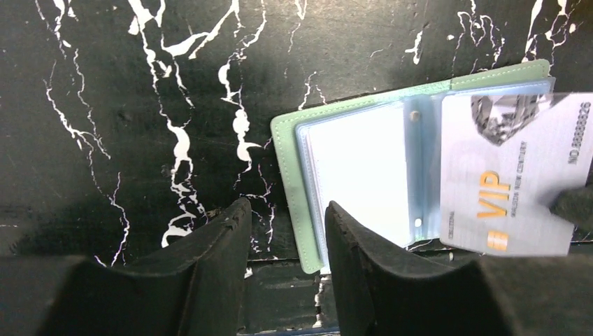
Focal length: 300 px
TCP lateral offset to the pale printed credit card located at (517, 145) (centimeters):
9.9 right
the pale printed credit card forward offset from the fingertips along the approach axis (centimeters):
0.8
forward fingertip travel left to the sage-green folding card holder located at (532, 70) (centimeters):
7.2
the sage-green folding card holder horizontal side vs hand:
right
